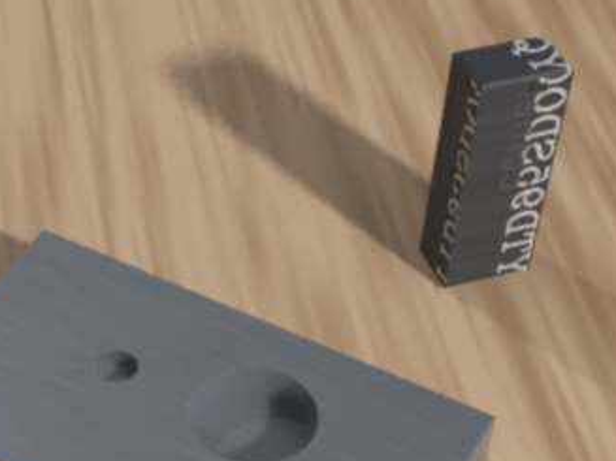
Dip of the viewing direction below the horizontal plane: 41°
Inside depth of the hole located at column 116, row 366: 0.4 cm
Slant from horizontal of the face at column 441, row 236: 90°
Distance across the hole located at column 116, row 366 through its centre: 0.9 cm
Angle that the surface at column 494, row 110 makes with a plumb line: 0°
